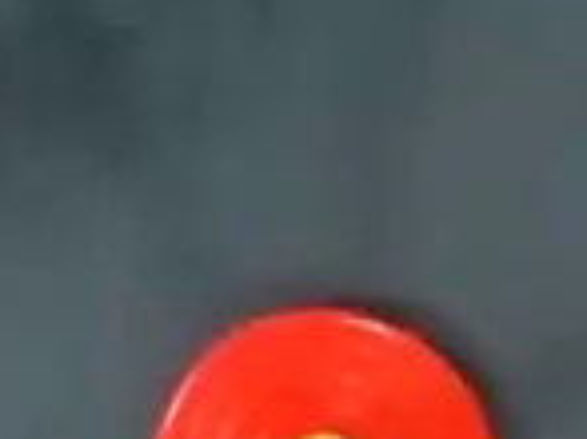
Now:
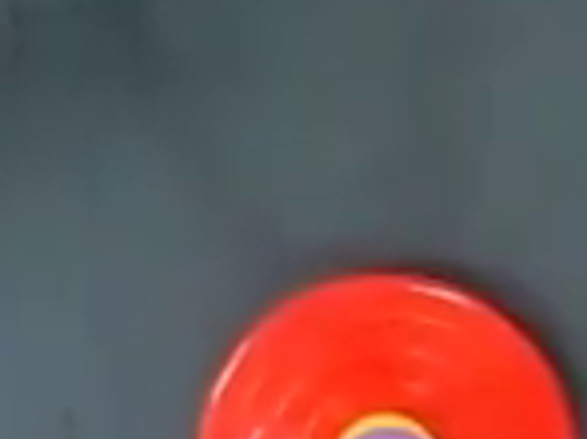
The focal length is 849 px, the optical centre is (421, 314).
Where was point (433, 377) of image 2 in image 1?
[366, 404]
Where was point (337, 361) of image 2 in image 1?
[278, 388]
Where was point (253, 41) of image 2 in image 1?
[208, 92]
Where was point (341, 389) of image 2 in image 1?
[282, 414]
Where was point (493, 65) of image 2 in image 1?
[426, 122]
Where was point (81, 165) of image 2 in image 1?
[45, 200]
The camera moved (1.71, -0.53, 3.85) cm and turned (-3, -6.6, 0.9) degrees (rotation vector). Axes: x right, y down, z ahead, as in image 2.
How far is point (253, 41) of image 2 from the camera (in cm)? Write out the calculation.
Match in image 1: (208, 92)
Lens distortion: too large to triangulate
Depth by eye: about 39.8 cm
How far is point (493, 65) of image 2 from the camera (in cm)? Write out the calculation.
Match in image 1: (426, 122)
Lens distortion: too large to triangulate
Depth by eye: about 40.1 cm
